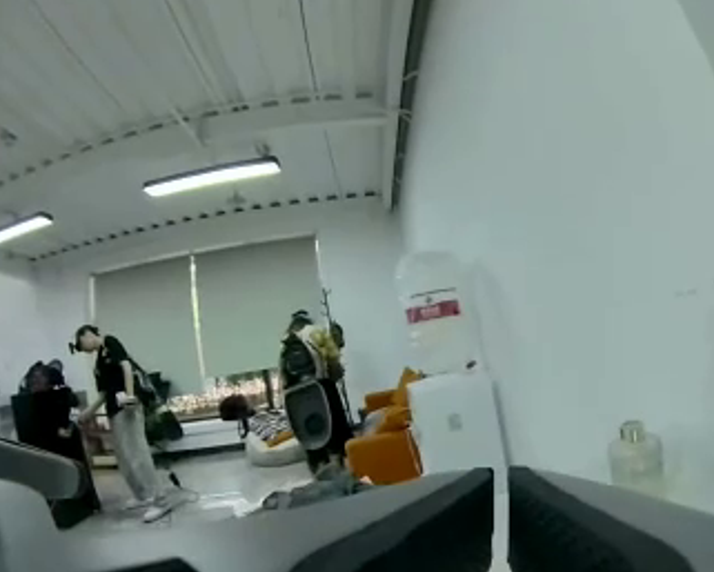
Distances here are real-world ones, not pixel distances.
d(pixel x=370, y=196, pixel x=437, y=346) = 3.43 metres
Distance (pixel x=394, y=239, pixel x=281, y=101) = 2.15 metres
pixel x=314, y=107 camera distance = 2.63 metres
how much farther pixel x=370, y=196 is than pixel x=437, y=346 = 3.15 metres
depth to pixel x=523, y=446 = 0.90 metres
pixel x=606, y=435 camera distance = 0.47 metres
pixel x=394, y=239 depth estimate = 4.25 metres
